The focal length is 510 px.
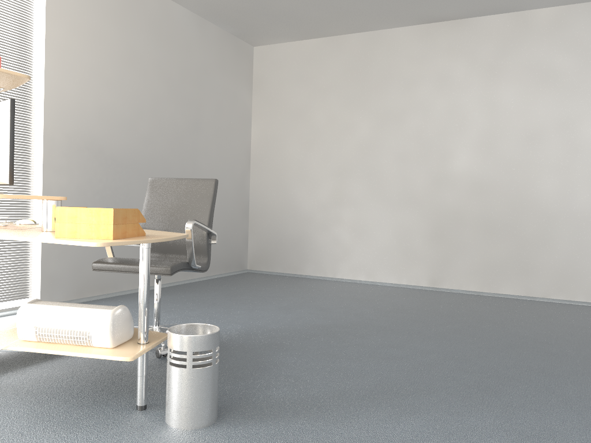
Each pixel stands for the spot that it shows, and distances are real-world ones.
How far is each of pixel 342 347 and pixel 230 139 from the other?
3.80 meters

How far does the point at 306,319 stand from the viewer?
158 inches

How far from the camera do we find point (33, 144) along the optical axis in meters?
4.05

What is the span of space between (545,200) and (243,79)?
151 inches

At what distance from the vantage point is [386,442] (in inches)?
75.6

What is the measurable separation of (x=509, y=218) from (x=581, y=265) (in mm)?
812

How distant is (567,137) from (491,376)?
3367 millimetres

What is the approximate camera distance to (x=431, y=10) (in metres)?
5.38

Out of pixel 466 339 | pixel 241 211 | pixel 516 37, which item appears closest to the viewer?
pixel 466 339

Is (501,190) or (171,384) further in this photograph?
(501,190)

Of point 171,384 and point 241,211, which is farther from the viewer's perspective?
point 241,211

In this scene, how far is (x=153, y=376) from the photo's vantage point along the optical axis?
8.47 feet

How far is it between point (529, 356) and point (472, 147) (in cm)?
293

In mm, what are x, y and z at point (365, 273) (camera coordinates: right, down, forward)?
(831, 617, 6112)

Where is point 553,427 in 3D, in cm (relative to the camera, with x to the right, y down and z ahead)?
(106, 85, 210)

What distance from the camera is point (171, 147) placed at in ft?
17.7

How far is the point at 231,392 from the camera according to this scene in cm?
239

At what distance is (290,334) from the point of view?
11.6 ft

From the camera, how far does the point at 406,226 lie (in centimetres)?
588

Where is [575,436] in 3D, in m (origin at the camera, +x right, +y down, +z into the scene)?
(1.11, 0.85, 2.02)

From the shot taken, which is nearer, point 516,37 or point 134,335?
point 134,335

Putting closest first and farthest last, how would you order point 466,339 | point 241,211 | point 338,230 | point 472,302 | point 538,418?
point 538,418
point 466,339
point 472,302
point 338,230
point 241,211

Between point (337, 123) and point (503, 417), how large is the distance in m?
4.56
